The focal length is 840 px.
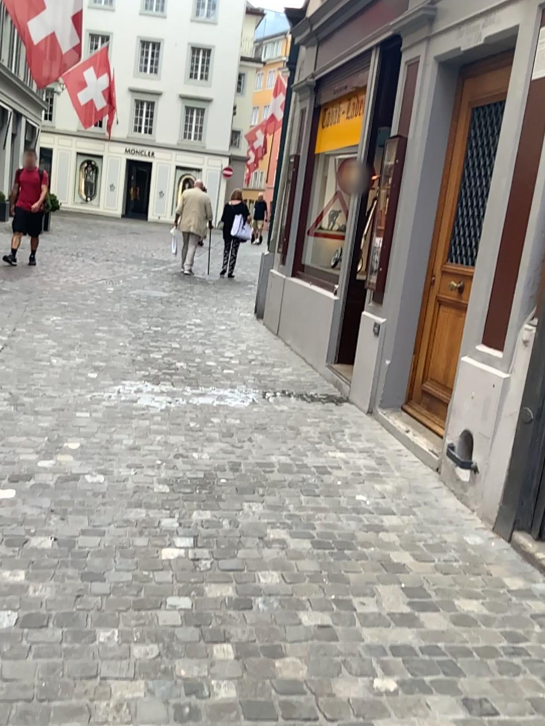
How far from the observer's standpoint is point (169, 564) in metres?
3.18

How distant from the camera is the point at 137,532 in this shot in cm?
344

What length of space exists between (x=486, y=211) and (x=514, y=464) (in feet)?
4.21

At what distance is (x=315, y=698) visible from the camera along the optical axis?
2.40 m

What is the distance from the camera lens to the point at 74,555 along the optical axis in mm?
3157

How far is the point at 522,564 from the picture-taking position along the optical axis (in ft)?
11.6

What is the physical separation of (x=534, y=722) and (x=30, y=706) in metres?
1.41

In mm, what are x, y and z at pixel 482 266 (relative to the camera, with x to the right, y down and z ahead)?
(1030, -472, 4172)

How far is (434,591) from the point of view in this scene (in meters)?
3.18

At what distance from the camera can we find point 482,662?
106 inches

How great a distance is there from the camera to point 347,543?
355 centimetres

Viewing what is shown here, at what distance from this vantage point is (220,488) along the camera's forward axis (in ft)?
13.3

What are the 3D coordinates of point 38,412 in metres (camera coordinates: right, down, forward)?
(-1.37, 0.29, 4.91)

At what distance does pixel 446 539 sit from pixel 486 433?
57 cm

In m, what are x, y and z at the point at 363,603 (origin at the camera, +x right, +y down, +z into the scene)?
(0.33, 0.87, 3.02)
